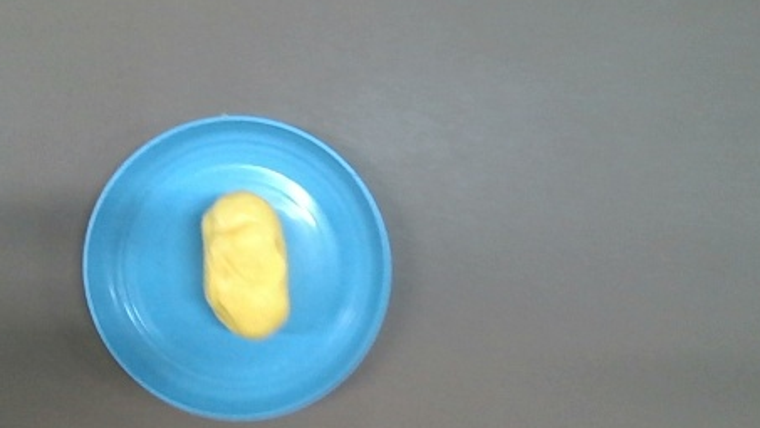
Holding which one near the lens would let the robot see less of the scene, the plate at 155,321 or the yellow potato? the plate
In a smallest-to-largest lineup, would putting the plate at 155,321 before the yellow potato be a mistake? yes
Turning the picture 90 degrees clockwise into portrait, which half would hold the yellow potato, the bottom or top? top
